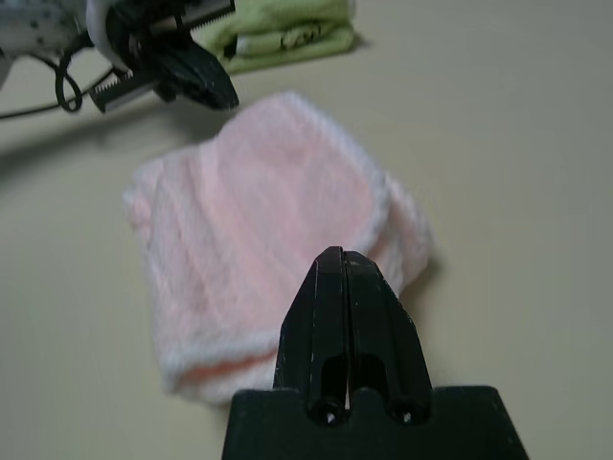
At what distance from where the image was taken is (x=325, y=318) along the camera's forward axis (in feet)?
0.289

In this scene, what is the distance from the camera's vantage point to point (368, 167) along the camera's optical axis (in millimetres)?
172

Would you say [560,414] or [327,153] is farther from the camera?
[327,153]

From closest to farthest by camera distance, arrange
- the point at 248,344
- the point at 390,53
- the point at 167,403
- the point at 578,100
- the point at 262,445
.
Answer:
the point at 262,445
the point at 248,344
the point at 167,403
the point at 578,100
the point at 390,53

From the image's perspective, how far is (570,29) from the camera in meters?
0.406

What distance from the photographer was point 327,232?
0.157 metres

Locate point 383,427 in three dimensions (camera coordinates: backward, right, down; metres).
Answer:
(-0.061, 0.014, 0.032)

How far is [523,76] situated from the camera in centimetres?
34.0

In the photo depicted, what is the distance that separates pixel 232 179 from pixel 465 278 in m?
0.131

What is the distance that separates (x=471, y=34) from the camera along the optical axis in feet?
1.382

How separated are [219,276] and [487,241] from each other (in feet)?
0.483

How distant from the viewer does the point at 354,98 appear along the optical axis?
0.339 meters

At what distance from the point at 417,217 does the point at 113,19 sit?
262 mm

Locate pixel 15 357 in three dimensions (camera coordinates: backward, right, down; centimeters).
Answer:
(-18.6, -14.0, 6.2)

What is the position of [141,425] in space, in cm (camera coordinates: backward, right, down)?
(-15.8, -6.6, 8.1)

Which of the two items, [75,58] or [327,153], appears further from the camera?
[75,58]

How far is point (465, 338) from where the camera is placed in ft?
0.558

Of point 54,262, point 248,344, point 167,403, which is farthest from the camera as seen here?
point 54,262

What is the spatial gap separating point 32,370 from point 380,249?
0.569 feet

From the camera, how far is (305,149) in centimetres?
19.8

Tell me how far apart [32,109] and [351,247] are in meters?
0.410

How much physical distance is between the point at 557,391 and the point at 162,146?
30.5 cm
